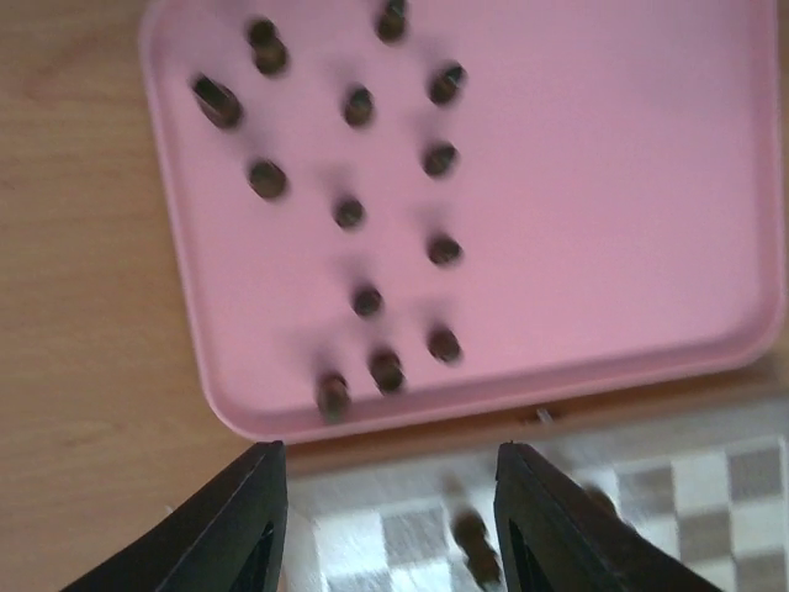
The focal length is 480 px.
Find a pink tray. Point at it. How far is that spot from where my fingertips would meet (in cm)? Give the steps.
Where the fingertips would meet: pixel (393, 472), depth: about 9.5 cm
Pink tray: pixel (609, 202), depth: about 25.4 cm
Ahead = object depth - fingertip depth = 25.4 - 9.5 = 15.9 cm
Right of the fingertips: about 11.5 cm
Down from the fingertips: about -8.5 cm
Distance = sqrt(ahead^2 + right^2 + down^2) = sqrt(15.9^2 + 11.5^2 + (-8.5)^2) = 21.4 cm
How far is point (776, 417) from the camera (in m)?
0.251
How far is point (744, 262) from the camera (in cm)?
26.4
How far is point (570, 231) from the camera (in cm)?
25.3
